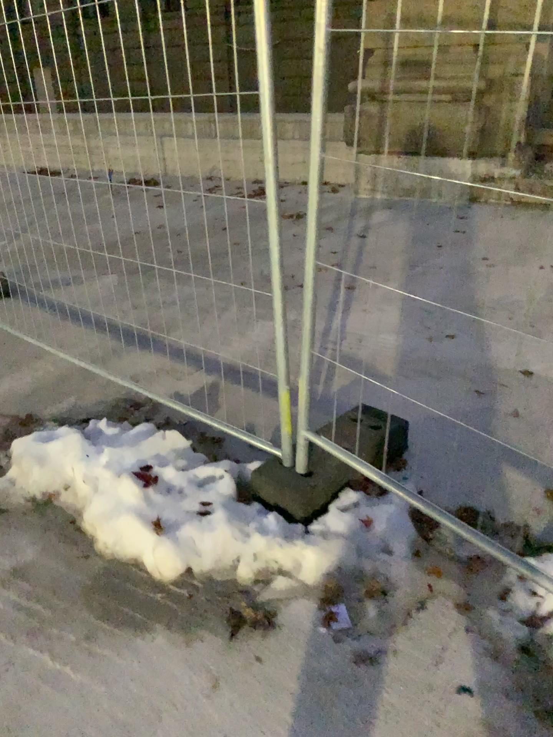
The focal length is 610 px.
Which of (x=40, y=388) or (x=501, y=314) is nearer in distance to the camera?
(x=40, y=388)

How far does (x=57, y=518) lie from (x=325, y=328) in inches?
79.6

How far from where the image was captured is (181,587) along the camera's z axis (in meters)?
1.84

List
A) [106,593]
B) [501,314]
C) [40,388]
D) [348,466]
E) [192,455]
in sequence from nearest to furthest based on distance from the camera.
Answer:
1. [106,593]
2. [348,466]
3. [192,455]
4. [40,388]
5. [501,314]

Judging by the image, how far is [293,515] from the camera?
2062mm

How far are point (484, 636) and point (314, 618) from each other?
0.46 metres

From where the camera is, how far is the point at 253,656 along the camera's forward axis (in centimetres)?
162

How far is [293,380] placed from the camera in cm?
201

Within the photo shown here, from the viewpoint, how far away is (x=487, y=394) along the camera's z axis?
2863 millimetres

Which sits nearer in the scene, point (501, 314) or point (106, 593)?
point (106, 593)

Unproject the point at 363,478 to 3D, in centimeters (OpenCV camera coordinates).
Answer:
(32, 43, 222)

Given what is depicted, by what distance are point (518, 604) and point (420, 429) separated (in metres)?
0.98

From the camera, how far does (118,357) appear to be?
9.63ft

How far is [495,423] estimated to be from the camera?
2676mm

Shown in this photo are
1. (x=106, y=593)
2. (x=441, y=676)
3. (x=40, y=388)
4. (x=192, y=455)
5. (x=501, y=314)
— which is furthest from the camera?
(x=501, y=314)

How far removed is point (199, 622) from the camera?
5.67 ft

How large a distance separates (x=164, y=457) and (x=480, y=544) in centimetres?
117

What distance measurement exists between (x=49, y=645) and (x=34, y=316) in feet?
6.75

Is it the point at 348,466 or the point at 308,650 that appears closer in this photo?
the point at 308,650

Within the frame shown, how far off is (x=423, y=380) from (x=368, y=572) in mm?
1369

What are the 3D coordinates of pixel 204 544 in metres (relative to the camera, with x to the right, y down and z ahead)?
(-0.22, 0.58, 1.93)

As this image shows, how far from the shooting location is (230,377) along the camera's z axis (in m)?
3.08

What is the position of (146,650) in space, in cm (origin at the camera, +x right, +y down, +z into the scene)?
(-35, 78, 164)
